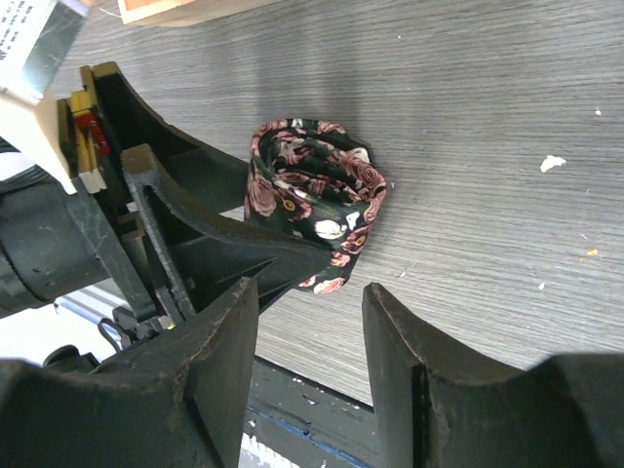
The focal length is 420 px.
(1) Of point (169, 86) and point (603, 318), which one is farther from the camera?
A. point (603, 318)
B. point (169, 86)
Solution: B
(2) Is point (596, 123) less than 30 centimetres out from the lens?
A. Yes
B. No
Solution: A
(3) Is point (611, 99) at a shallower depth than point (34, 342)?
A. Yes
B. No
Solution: A
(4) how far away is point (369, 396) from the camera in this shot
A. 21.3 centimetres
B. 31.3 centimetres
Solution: B
